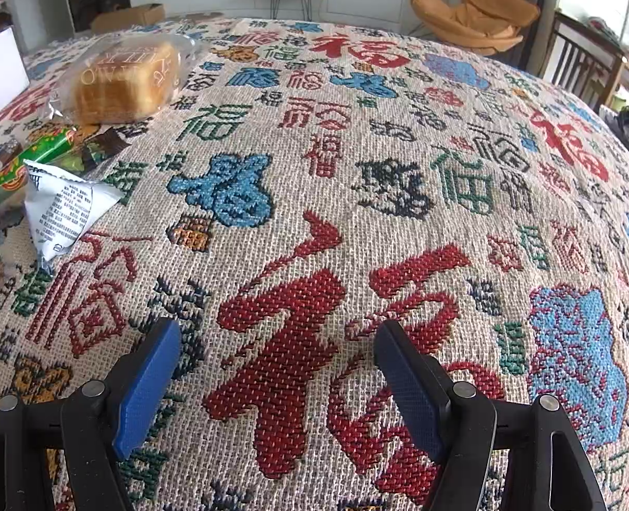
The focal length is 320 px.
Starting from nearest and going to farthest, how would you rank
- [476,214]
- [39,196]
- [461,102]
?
[39,196]
[476,214]
[461,102]

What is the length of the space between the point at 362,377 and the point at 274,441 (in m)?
0.04

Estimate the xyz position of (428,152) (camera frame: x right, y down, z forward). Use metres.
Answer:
(0.074, -0.065, 0.190)

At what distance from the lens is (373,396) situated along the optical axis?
0.11 m

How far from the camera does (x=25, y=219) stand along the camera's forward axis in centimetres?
13.6

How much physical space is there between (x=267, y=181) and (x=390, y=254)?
0.07 metres

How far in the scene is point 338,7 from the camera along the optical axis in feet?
6.38

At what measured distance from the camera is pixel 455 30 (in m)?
1.22

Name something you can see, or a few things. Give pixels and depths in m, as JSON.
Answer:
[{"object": "tablecloth", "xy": [331, 186], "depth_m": 0.169}]

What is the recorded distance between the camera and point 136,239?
5.33 inches

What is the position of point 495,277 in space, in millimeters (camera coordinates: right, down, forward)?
(91, 12, 143)

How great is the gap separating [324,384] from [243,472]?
0.140 feet

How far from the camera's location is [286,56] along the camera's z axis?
0.929 feet

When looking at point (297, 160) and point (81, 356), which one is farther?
point (297, 160)

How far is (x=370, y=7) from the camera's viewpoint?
1.92 m

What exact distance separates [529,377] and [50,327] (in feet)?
0.70

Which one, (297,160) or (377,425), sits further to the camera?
(297,160)

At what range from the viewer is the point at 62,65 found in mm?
297
